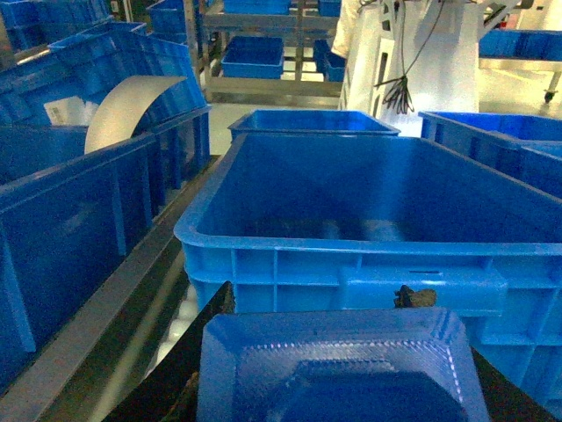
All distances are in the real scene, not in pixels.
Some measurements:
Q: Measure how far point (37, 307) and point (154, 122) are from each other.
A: About 40.9 centimetres.
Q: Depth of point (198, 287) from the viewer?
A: About 23.5 centimetres.
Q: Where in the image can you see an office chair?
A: There isn't an office chair in this view.
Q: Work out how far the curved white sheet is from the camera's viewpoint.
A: About 55.6 centimetres.
